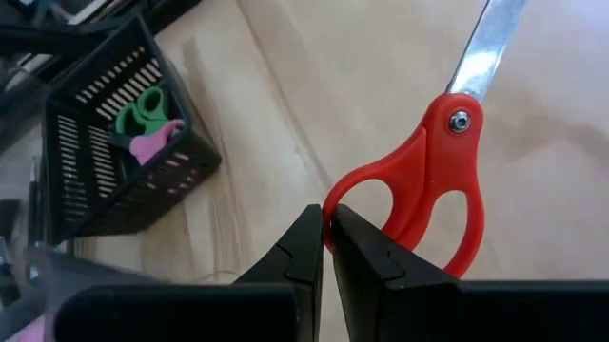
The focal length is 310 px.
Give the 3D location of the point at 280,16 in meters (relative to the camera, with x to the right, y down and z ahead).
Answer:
(-0.019, -0.126, 0.253)

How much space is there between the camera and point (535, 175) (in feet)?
0.456

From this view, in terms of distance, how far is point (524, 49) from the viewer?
0.162m

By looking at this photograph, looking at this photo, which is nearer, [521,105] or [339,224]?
[339,224]

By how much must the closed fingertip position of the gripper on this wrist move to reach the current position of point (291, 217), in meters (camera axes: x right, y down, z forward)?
(-0.017, 0.009, 0.072)

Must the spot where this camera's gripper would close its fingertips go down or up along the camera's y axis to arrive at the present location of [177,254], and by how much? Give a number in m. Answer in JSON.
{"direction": "down", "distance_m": 0.037}

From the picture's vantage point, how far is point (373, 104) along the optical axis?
187 mm

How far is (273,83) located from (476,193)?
16.3 centimetres

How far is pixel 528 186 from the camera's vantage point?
13.8cm

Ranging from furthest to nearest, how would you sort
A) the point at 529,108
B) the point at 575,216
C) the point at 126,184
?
1. the point at 126,184
2. the point at 529,108
3. the point at 575,216

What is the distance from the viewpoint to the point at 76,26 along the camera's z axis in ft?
1.010

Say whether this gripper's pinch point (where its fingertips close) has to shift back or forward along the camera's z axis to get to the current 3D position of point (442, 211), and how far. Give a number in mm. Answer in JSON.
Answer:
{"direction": "forward", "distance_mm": 41}

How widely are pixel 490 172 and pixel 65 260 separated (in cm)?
19.7

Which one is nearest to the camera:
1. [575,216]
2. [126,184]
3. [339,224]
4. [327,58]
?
[339,224]

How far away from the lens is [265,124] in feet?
0.709

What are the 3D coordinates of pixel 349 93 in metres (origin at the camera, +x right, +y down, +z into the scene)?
(0.029, -0.049, 0.197)

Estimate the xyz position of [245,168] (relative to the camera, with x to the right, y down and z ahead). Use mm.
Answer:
(-38, -1, 209)

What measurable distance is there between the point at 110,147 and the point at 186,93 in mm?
83

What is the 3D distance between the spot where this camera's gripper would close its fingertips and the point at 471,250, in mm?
52

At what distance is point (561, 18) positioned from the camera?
16.0 cm

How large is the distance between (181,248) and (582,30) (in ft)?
0.843

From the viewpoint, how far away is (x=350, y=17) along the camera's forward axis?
221 mm

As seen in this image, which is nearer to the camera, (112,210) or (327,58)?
(112,210)

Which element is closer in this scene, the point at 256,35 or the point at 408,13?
the point at 408,13

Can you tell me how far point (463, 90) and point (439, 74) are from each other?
0.288 feet

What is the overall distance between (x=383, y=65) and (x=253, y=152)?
0.101 m

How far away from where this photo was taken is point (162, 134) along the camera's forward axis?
233mm
